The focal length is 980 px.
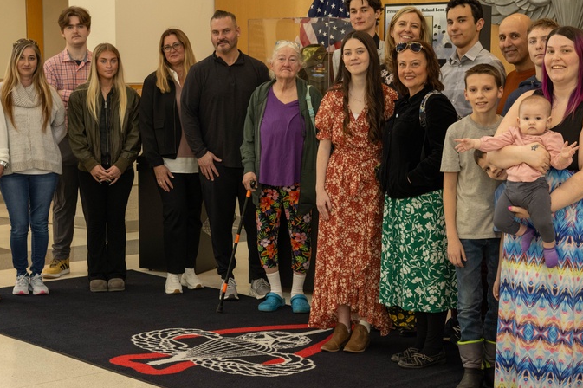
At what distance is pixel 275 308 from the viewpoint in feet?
19.8

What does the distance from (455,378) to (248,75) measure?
2649mm

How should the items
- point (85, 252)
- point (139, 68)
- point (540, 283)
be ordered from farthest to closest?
point (139, 68)
point (85, 252)
point (540, 283)

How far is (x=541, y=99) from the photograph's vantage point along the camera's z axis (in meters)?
3.74

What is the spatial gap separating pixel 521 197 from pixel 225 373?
1.75 m

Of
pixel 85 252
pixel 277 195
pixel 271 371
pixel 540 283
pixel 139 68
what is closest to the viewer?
pixel 540 283

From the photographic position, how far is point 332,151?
5.23 m

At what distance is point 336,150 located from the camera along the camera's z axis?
5152mm

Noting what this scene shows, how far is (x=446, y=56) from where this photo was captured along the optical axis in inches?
303

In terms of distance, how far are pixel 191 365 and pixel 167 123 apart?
2.17 metres

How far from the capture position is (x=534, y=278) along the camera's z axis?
3.77 meters

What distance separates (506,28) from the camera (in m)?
4.84

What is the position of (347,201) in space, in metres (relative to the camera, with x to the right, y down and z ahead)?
(0.29, 0.04, 5.06)

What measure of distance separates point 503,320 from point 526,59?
1594 mm

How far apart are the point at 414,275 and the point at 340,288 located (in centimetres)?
55

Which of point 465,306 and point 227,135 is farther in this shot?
point 227,135

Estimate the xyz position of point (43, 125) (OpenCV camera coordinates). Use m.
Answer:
(-1.58, -0.44, 6.32)

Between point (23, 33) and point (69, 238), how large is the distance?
6.60 metres

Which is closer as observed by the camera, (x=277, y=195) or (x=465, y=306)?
(x=465, y=306)

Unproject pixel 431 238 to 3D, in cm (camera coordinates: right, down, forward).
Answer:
(66, 21, 459)

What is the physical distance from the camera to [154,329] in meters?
5.57

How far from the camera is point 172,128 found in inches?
257

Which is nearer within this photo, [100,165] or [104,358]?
[104,358]
